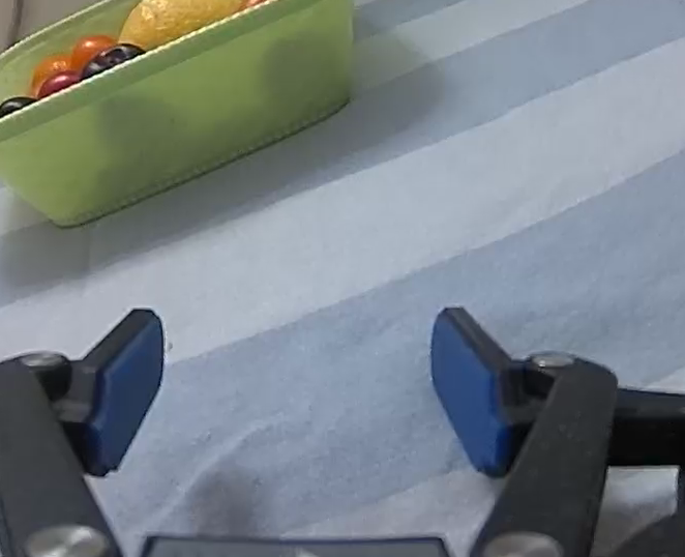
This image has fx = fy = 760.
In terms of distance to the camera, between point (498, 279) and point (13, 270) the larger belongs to point (13, 270).
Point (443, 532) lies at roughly 138 millimetres from the camera.
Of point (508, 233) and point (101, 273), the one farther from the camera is point (101, 273).
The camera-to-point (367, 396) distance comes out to 172 millimetres.
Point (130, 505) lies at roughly 166 millimetres from the camera.
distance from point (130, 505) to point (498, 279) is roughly 101 millimetres
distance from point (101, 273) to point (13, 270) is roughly 49 millimetres
